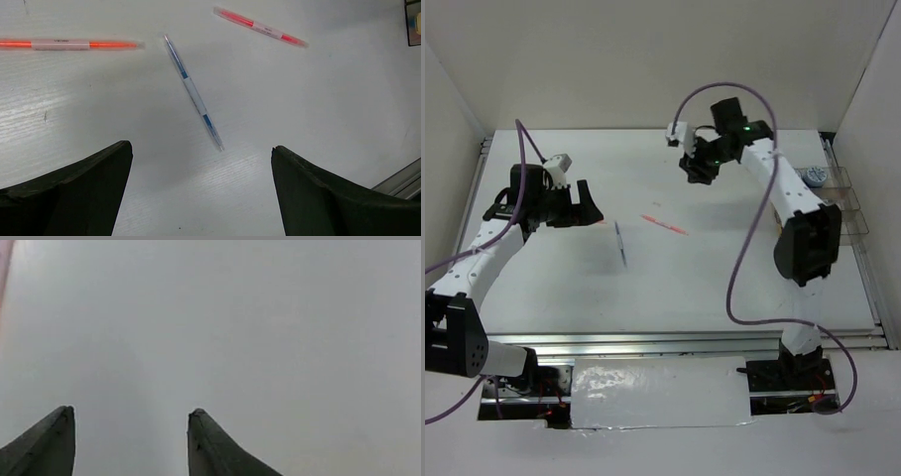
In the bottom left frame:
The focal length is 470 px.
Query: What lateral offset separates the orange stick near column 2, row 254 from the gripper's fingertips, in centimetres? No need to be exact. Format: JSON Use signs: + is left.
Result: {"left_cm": 9}
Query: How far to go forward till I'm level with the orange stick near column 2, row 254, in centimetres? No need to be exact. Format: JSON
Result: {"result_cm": 17}
